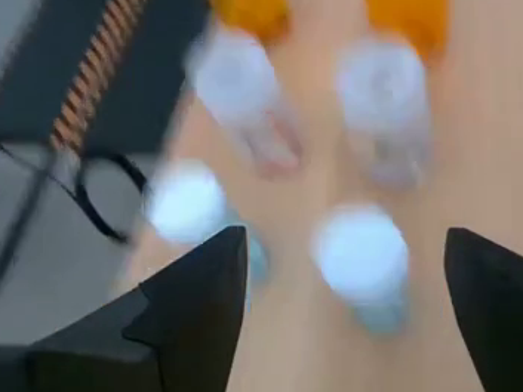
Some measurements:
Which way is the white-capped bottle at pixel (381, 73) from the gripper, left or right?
Right

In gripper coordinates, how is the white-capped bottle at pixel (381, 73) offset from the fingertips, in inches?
Right 0.7 inches, up 1.2 inches and forward 2.8 inches

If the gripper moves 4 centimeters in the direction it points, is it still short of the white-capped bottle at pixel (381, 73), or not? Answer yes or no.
Yes

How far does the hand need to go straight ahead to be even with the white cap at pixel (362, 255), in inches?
Roughly 0.9 inches

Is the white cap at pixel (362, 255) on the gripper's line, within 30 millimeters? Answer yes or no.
Yes

